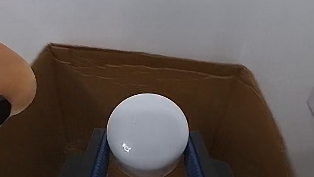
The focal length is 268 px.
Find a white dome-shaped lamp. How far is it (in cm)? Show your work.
Pixel: (147, 138)
Opposite edges: (110, 149), (187, 122)
Span in pixels = sqrt((187 - 110)^2 + (149 - 122)^2) = 82 px
Real span ≈ 3.3 cm
Depth = focal length * real span / span in pixels = 268 * 3.3 / 82 = 10.8 cm
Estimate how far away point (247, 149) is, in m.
0.30
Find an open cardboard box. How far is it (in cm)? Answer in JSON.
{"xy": [256, 107], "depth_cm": 29.3}
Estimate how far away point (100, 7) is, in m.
0.33
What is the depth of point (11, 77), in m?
0.14
